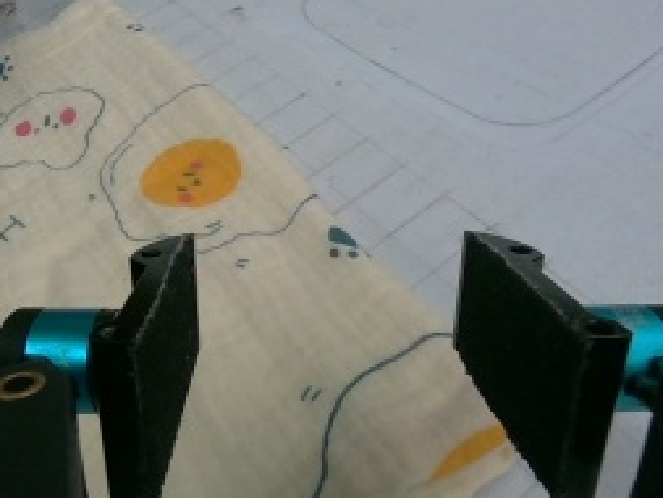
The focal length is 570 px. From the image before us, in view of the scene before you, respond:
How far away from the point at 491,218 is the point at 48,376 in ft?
0.483

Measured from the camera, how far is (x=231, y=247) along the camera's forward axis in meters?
0.183

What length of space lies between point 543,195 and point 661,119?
5.1 cm

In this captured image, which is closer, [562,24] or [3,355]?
[3,355]

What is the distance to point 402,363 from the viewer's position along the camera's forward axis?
0.508 ft

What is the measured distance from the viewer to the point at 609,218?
0.180 metres

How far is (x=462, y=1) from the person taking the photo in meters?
0.257

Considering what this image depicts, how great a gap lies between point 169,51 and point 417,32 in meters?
0.107

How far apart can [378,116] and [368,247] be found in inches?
2.40

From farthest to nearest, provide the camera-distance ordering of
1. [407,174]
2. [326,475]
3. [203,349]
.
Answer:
[407,174] > [203,349] > [326,475]

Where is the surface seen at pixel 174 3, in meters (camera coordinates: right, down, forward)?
(-0.083, -0.129, 0.292)

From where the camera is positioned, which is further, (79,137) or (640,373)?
(79,137)

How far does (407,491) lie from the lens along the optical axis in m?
0.138

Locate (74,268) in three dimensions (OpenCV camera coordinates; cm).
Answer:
(-9.0, 0.7, 19.2)

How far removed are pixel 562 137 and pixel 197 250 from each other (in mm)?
128

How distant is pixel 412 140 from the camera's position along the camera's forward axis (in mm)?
210

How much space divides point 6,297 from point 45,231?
0.030 metres

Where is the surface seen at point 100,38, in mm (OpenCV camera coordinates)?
(-109, -100, 259)

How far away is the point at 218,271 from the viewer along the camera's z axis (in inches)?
7.05

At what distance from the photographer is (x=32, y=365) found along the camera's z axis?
67 mm

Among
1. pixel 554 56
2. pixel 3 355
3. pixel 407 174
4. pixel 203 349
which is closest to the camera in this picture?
pixel 3 355

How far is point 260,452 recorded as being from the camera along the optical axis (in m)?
0.148

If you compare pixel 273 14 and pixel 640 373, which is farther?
pixel 273 14
